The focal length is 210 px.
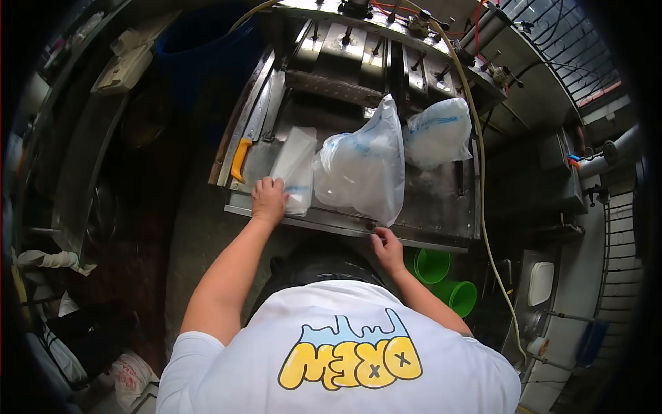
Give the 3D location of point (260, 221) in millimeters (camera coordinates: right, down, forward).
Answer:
(-162, 26, 505)

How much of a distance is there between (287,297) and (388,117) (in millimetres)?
345

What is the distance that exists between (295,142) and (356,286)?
473 millimetres

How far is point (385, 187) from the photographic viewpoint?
1.135 ft

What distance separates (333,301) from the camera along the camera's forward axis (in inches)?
11.03

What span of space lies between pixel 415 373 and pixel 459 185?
800mm

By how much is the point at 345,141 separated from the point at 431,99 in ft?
1.687

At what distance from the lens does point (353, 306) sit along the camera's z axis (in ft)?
0.875

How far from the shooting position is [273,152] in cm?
64.3

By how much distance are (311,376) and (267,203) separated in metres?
0.437

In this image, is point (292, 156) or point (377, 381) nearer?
point (377, 381)

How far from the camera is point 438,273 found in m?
1.190

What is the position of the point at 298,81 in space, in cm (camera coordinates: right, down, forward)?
(-9.4, -42.9, 60.6)

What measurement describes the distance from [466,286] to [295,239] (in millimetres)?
1256

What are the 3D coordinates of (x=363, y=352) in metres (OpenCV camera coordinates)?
(0.038, 0.147, 0.184)

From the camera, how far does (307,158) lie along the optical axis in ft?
2.047

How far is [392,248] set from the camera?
0.533 meters

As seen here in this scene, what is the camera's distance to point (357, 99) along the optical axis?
64.9cm

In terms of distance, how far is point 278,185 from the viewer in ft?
1.829
